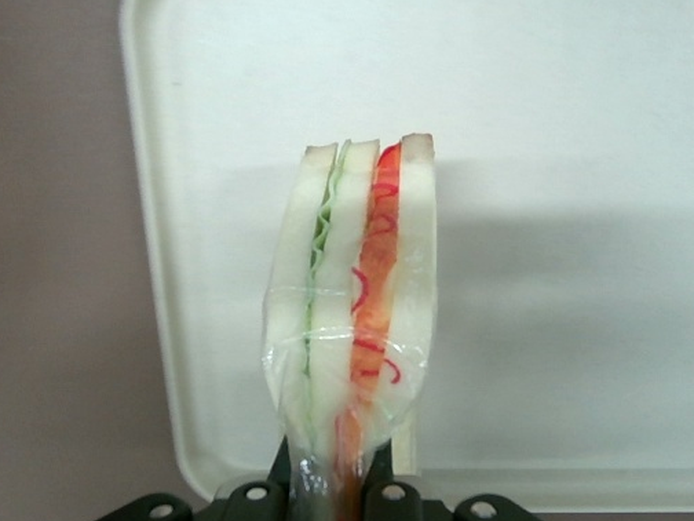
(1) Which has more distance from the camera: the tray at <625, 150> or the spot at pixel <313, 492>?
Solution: The tray at <625, 150>.
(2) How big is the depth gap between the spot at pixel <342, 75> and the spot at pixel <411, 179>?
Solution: Approximately 1.8 inches.
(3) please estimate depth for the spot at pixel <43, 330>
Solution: Approximately 10.9 inches.
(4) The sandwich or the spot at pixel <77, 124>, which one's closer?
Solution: The sandwich.
